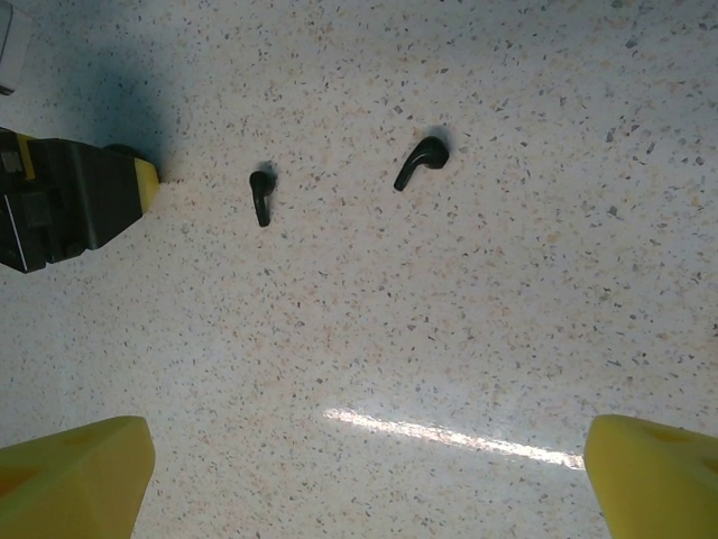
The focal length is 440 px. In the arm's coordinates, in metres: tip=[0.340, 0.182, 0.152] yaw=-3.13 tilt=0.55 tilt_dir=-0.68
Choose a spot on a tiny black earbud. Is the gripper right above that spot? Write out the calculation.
Tiny black earbud: at (430, 154)
Spot straight below the gripper: (485, 312)
Gap right in the picture ≈ -0.025 m
Gap up in the picture ≈ 0.077 m
Picture right, in the arm's axes = (cos(yaw), sin(yaw)) = (cos(-3.13), sin(-3.13)) = (-1.000, -0.012)
Picture up, in the arm's axes = (-sin(yaw), cos(yaw)) = (0.012, -1.000)
Move = gap right × picture right + gap up × picture up = -0.025 × (-1.000, -0.012) + 0.077 × (0.012, -1.000) = (0.026, -0.077) m
New position = tip + move = (0.340, 0.182) + (0.026, -0.077) = (0.366, 0.105) m
Length of the move = √(0.026² + (-0.077)²) = 0.081 m
Lined up (within 0.02 m)? 0.081 ≥ 0.02, so no
